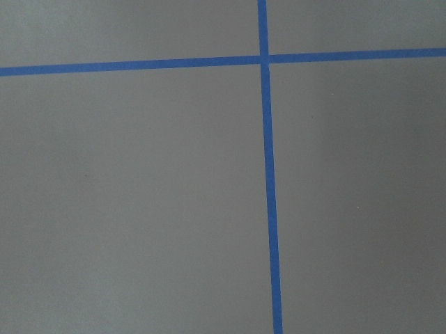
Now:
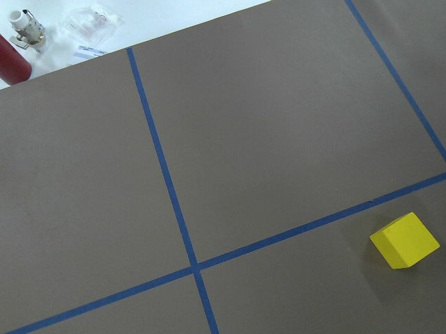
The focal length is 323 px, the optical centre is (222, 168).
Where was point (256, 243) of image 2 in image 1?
[345, 52]
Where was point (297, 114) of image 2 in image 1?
out of view
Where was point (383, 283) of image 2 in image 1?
out of view
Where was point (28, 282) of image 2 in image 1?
[62, 19]
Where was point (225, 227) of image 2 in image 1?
[313, 22]
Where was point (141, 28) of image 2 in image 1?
out of view
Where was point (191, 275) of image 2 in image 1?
[258, 65]
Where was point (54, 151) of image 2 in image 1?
out of view
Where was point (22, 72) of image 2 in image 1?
out of view
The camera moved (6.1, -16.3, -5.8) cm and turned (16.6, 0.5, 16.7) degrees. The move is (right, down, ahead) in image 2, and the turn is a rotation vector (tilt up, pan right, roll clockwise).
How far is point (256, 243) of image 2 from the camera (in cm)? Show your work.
Match in image 1: (345, 52)
Lens distortion: small
Without the rotation = (345, 52) rotated by (-16.6, -0.5, -16.7) degrees = (311, 122)
Disparity in y = 122 − 243 = -121 px
Pixels from centre = 122 − 168 = -46 px
Depth = (focal length × move down − pixels from centre × move ahead) / disparity = (323 × (-16.3) − (-46) × (-5.8)) / (-121) = (-5264.9 − 266.8) / (-121) = -5531.7 / (-121) = 45.7 cm
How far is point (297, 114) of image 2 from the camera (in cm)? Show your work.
Match in image 1: out of view, so can't triangulate
Depth by eye ≈ 51.6 cm
